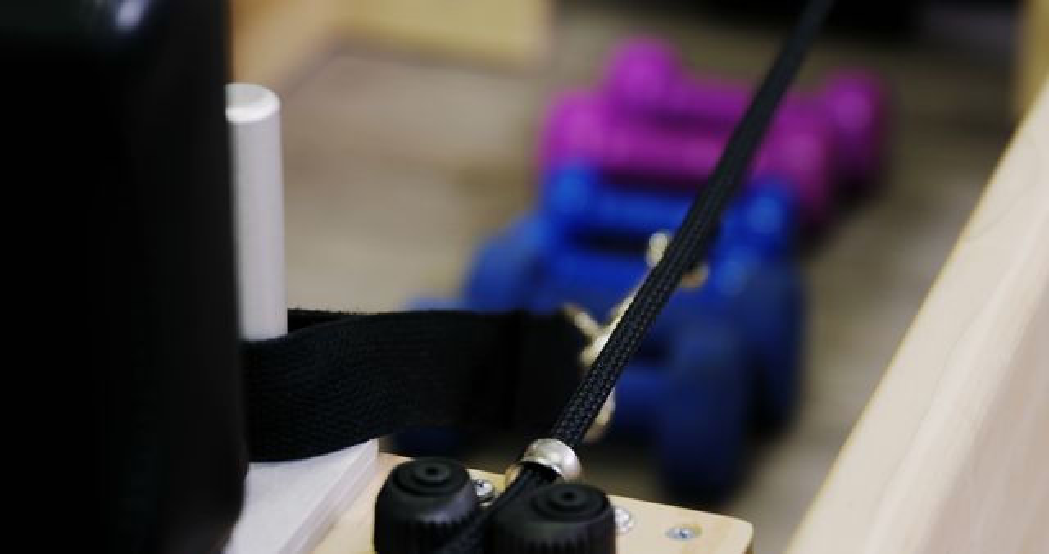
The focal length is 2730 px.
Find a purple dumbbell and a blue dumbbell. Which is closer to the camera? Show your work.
Purple dumbbell: pixel (682, 151), depth ~ 170.6 cm
Blue dumbbell: pixel (720, 297), depth ~ 153.4 cm
Depths: 153.4 < 170.6
Answer: blue dumbbell
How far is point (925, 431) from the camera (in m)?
0.676
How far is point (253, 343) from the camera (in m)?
0.672
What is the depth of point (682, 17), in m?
2.149
